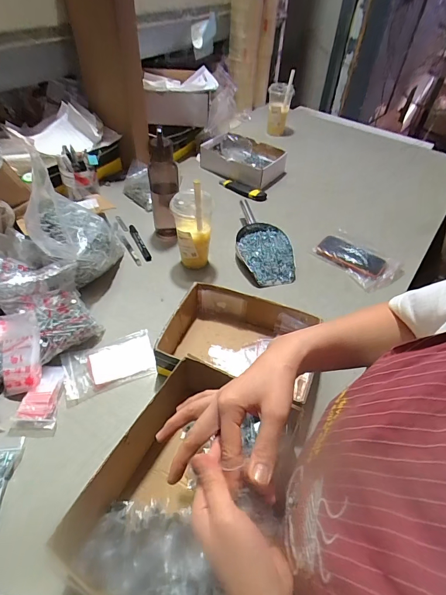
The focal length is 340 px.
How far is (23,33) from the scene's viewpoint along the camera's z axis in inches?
30.13

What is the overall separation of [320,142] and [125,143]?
74.0 cm

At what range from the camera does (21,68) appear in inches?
31.98

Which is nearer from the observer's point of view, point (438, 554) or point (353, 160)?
point (438, 554)

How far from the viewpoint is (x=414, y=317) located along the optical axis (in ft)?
1.27

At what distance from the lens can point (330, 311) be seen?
2.387ft

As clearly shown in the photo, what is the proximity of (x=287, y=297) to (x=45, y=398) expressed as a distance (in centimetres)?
49.4

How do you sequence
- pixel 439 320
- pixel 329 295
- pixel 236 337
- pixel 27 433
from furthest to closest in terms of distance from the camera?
pixel 329 295 > pixel 236 337 > pixel 27 433 > pixel 439 320

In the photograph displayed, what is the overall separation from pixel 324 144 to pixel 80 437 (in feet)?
4.13

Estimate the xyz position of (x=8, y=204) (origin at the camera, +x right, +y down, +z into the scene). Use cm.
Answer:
(-42.3, -18.4, 67.1)

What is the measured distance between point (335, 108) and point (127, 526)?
8.621ft

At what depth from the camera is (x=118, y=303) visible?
2.295 ft

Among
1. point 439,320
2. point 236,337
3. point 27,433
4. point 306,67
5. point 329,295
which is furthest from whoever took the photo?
point 306,67

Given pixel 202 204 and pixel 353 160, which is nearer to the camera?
pixel 202 204

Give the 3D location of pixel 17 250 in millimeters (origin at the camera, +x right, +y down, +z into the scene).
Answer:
(-420, -96, 695)

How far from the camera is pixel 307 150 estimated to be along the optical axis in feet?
4.10

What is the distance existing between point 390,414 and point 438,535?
0.08 metres

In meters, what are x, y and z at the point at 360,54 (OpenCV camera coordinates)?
(0.883, -1.558, 2.183)

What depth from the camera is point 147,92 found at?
1.02 meters

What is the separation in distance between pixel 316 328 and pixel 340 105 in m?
2.45

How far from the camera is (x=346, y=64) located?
215.2cm

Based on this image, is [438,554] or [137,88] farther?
[137,88]

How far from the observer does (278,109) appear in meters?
1.24
